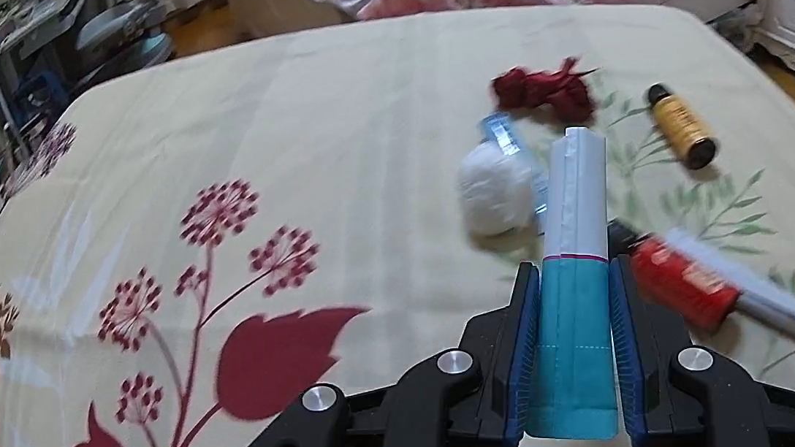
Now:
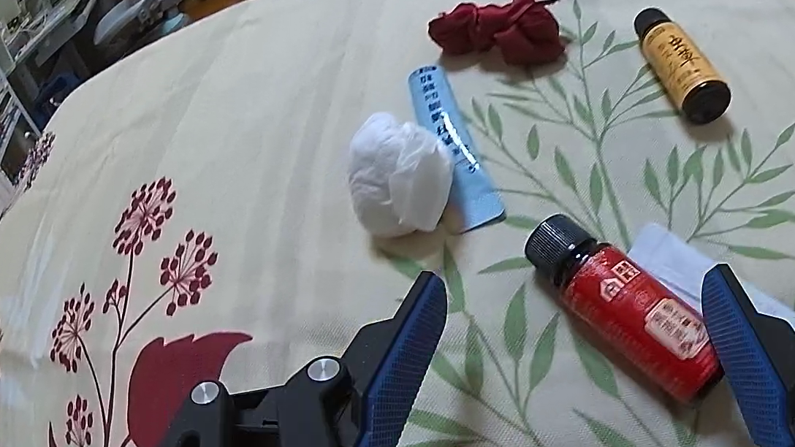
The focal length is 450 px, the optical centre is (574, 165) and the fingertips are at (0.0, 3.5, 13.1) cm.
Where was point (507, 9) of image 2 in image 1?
[556, 77]
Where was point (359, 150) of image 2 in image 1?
[478, 167]
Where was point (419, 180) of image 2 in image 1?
[523, 191]
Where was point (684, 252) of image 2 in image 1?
[696, 245]
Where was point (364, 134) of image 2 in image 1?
[480, 156]
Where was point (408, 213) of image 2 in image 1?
[512, 215]
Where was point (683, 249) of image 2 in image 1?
[696, 243]
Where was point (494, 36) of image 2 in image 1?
[546, 97]
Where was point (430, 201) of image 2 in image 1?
[526, 207]
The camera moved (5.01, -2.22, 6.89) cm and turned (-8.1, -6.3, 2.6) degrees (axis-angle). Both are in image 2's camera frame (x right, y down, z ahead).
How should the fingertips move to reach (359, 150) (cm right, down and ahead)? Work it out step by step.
Same point in image 1: (478, 167)
Lens distortion: too large to triangulate
Estimated depth ~ 14.1 cm
Right of the camera ~ -7.3 cm
Down from the camera ~ -0.5 cm
From the fingertips = (right, down, depth) - fingertips = (-7.3, -0.5, 14.1) - (0.0, 3.5, 13.1) = (-7.3, -4.0, 1.0) cm
Between the fingers? no
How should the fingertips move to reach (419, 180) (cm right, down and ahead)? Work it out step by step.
Same point in image 1: (523, 191)
Lens distortion: small
Without the rotation = (523, 191) rotated by (8.1, 6.3, -2.6) degrees = (573, 128)
Shift in x = 573 - 419 = 154 px
Pixels from centre = 573 - 574 = -1 px
Depth = (focal length * move right - pixels from centre * move ahead) / shift = (450 * 5.01 - (-1) * 6.89) / 154 = (2254.5 - (-6.89)) / 154 = 2261.39 / 154 = 14.7 cm
Right of the camera ~ -5.3 cm
Down from the camera ~ 0.5 cm
From the fingertips = (right, down, depth) - fingertips = (-5.3, 0.5, 14.7) - (0.0, 3.5, 13.1) = (-5.3, -3.0, 1.6) cm
Between the fingers? no
